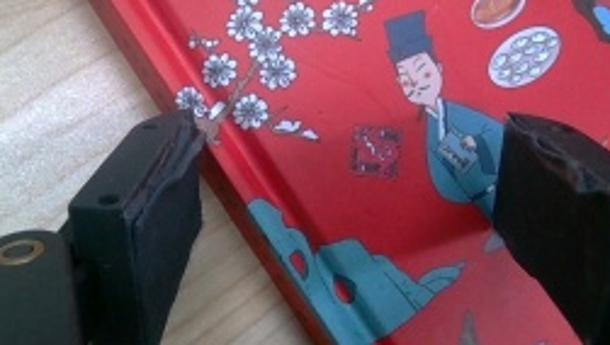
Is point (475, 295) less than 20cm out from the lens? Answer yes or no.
Yes
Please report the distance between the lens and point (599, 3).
10.8cm
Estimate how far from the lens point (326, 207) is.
9.3cm
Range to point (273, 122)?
9.1cm
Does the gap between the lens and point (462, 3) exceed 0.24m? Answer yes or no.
No
